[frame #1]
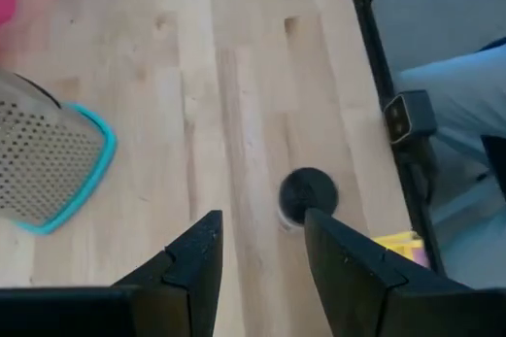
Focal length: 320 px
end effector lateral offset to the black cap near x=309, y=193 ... 4.7 cm right
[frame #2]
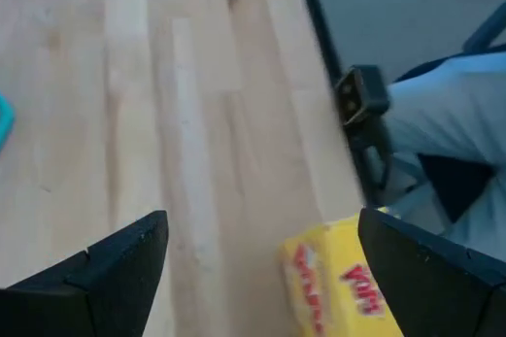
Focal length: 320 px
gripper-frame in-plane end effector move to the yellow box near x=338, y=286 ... 4.2 cm right and 5.4 cm down
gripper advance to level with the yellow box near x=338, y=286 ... 2.9 cm
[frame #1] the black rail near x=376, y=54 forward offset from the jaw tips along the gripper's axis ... 30.9 cm
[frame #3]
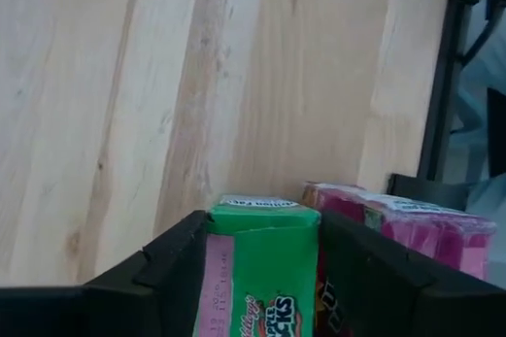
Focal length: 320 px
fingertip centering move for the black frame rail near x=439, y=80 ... 14.6 cm right and 3.6 cm up
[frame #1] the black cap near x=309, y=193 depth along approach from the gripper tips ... 11.9 cm
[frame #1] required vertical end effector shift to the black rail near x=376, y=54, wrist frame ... 5.2 cm up
